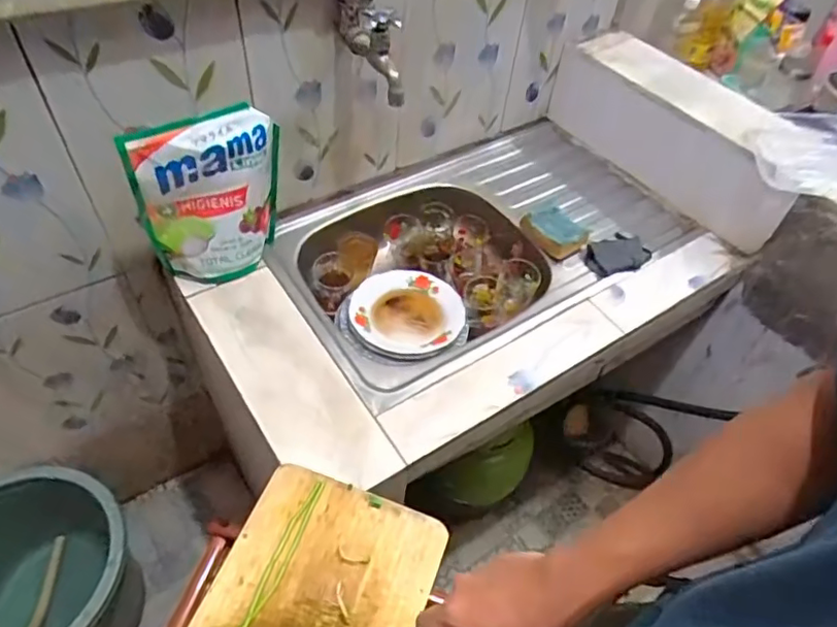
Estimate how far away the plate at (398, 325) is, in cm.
94.9
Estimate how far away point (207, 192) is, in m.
0.800
